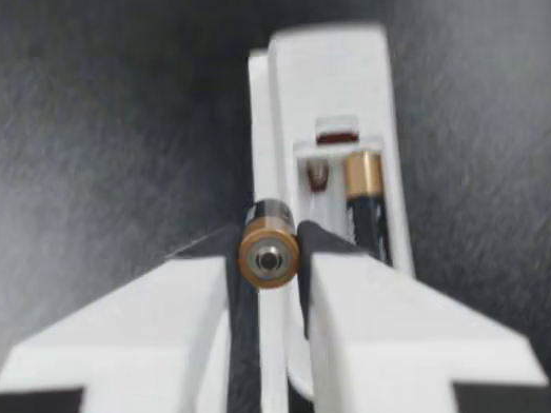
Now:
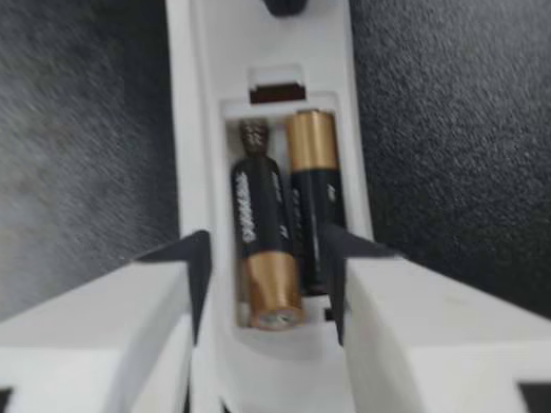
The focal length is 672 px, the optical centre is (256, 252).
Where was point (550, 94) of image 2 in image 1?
[550, 143]
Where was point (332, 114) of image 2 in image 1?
[379, 154]
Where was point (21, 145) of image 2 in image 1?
[133, 181]
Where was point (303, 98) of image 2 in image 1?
[357, 141]
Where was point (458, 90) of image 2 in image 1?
[476, 140]
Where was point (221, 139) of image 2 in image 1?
[293, 173]
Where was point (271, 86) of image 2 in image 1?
[333, 134]
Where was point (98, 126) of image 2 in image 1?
[193, 167]
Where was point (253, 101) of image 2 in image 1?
[318, 143]
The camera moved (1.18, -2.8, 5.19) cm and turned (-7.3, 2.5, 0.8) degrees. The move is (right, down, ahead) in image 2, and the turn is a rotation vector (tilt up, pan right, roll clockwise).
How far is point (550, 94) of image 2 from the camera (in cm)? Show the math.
Match in image 1: (550, 143)
Lens distortion: small
Without the rotation = (550, 143) rotated by (7.3, -2.5, -0.8) degrees = (522, 52)
Parallax in y = 52 - 94 = -42 px
Pixels from centre = 52 - 252 = -200 px
Depth = (focal length * move down - pixels from centre * move ahead) / parallax = (672 * (-2.8) - (-200) * 5.19) / (-42) = (-1881.6 - (-1038)) / (-42) = -843.6 / (-42) = 20.1 cm
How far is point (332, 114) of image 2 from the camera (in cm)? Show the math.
Match in image 1: (379, 154)
Lens distortion: small
Without the rotation = (379, 154) rotated by (7.3, -2.5, -0.8) degrees = (350, 64)
Parallax in y = 64 - 114 = -50 px
Pixels from centre = 64 - 252 = -188 px
Depth = (focal length * move down - pixels from centre * move ahead) / parallax = (672 * (-2.8) - (-188) * 5.19) / (-50) = (-1881.6 - (-975.72)) / (-50) = -905.88 / (-50) = 18.1 cm
